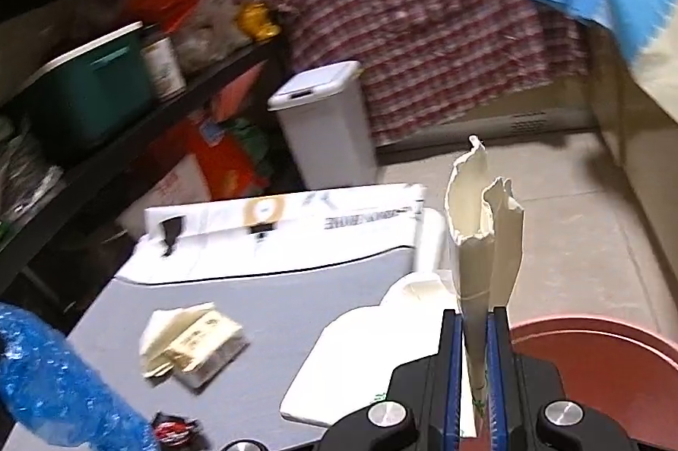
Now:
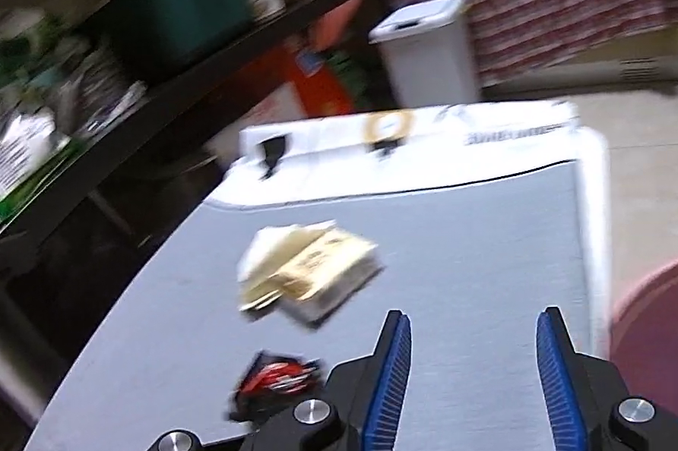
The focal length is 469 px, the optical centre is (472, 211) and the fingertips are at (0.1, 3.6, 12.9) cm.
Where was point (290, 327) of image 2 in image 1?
[181, 392]
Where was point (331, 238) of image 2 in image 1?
[209, 319]
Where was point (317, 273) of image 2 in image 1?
[196, 350]
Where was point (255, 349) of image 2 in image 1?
[154, 410]
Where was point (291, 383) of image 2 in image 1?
[176, 438]
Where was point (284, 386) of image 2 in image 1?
[171, 440]
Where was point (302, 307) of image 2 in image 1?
[187, 377]
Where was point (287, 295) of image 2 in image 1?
[176, 367]
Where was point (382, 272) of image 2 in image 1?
[248, 348]
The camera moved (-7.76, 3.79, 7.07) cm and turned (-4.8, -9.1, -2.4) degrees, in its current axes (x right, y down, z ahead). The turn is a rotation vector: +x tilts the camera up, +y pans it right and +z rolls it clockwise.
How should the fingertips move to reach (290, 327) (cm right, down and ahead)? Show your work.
Same point in image 1: (181, 392)
Lens distortion: too large to triangulate
Depth by eye ≈ 32.5 cm
Right of the camera ≈ -13.6 cm
Down from the camera ≈ 8.7 cm
From the fingertips = (right, down, depth) − fingertips = (-13.6, 8.7, 32.5) − (0.1, 3.6, 12.9) = (-13.7, 5.1, 19.6) cm
If I closed now, would that point be between the fingertips? no
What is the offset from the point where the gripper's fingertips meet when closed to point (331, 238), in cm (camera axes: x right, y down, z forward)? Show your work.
Same point in image 1: (209, 319)
Lens distortion: too large to triangulate
Depth by eye ≈ 36.5 cm
Right of the camera ≈ -11.3 cm
Down from the camera ≈ 2.2 cm
From the fingertips = (right, down, depth) − fingertips = (-11.3, 2.2, 36.5) − (0.1, 3.6, 12.9) = (-11.4, -1.4, 23.6) cm
If I closed now, would that point be between the fingertips? no
